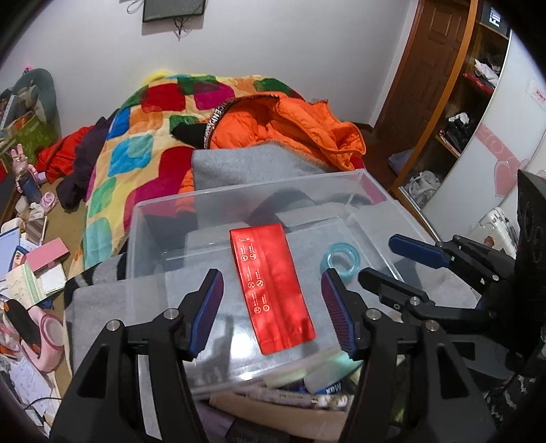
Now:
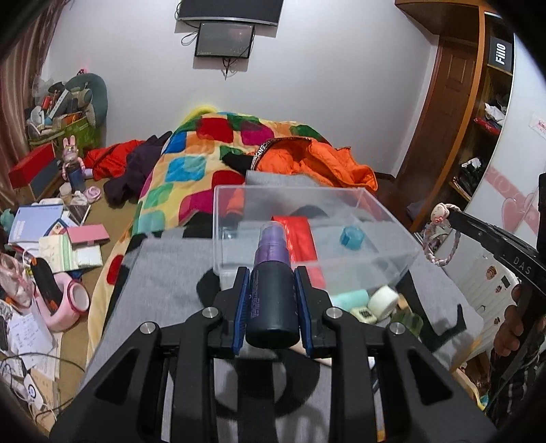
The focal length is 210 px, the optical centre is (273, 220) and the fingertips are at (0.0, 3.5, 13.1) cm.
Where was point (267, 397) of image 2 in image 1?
out of view
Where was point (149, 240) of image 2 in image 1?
[80, 291]
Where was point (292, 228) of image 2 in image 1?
[260, 248]
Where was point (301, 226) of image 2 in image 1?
[272, 241]
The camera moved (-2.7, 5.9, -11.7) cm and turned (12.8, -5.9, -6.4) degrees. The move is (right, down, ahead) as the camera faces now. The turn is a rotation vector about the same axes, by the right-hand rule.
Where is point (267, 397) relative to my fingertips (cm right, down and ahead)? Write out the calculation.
In image 1: out of view, so can't triangulate
Estimated depth ≈ 13.7 cm
Right of the camera ≈ -0.5 cm
Down from the camera ≈ 15.7 cm
Offset = (right, down, depth) - fingertips = (-0.5, 15.7, 13.7) - (0.0, 3.5, 13.1) = (-0.5, 12.2, 0.6) cm
Would the fingertips close on that exact spot? no
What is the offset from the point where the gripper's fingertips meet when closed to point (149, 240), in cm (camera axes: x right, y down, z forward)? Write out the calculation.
In image 1: (80, 291)
Lens distortion: too large to triangulate
Estimated depth ≈ 26.7 cm
Right of the camera ≈ -18.1 cm
Down from the camera ≈ 2.9 cm
Offset = (right, down, depth) - fingertips = (-18.1, 2.9, 26.7) - (0.0, 3.5, 13.1) = (-18.1, -0.6, 13.6) cm
Would the fingertips close on that exact spot? no
